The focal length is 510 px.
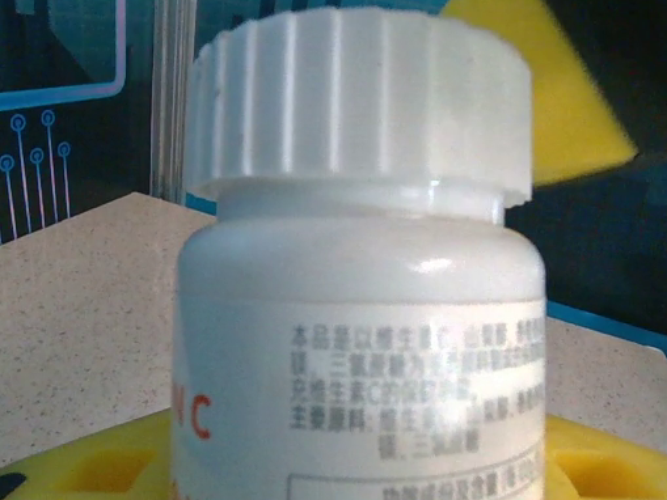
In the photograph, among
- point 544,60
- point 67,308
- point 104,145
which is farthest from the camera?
point 104,145

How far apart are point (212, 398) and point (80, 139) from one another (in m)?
0.638

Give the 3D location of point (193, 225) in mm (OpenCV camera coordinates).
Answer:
(-180, -31, 660)

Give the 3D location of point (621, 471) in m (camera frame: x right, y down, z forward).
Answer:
(0.040, 0.031, 0.069)

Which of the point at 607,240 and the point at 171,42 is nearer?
the point at 607,240

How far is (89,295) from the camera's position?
48.8 cm

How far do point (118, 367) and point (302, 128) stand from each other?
1.328 feet

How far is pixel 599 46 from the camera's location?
0.374ft

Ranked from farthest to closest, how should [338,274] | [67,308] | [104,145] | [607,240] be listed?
1. [104,145]
2. [607,240]
3. [67,308]
4. [338,274]

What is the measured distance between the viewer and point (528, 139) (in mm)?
65

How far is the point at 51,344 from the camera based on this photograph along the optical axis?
0.419 metres

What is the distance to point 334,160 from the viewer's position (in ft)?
0.175

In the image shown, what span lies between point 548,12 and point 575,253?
559 millimetres

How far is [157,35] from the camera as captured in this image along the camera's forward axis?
66.0 centimetres

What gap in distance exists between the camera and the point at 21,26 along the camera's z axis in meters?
0.494

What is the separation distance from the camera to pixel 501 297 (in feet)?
0.178

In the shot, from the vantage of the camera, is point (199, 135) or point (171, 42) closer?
point (199, 135)

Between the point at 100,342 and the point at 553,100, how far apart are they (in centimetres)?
41.8

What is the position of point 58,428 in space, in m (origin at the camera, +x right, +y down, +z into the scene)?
(-0.185, 0.120, 0.347)

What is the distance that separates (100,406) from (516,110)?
15.13 inches

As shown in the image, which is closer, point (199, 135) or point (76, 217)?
point (199, 135)

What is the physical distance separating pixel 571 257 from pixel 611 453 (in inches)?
23.61

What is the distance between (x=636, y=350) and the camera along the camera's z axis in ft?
1.824
